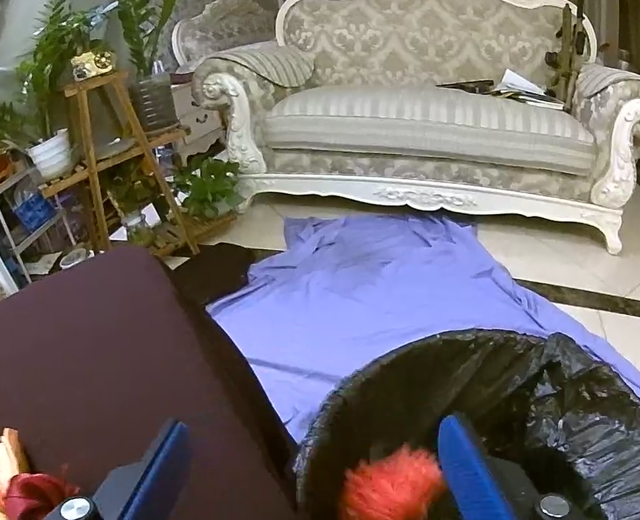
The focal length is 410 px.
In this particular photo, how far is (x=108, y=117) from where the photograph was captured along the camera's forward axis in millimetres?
1268

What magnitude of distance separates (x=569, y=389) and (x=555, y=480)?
0.07m

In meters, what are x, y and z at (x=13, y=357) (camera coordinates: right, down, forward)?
(-0.225, 0.062, 0.233)

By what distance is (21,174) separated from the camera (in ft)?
3.91

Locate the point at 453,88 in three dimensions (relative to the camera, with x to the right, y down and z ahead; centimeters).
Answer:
(54.8, -72.5, 154.6)

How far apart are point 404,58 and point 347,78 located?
0.30 m

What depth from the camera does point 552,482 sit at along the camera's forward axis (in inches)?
10.12

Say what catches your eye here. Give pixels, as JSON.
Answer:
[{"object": "red foam net", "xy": [391, 503]}]

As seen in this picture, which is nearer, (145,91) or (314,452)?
(314,452)

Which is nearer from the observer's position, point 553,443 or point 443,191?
point 553,443

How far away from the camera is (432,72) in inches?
69.75

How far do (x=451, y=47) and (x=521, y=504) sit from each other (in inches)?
80.17

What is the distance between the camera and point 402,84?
5.989ft

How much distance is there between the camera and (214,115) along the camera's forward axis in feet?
8.60

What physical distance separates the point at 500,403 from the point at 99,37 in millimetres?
1490

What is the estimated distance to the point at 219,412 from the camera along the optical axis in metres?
0.19

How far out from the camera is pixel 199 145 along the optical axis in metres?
2.57

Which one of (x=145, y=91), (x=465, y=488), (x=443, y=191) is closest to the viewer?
(x=465, y=488)
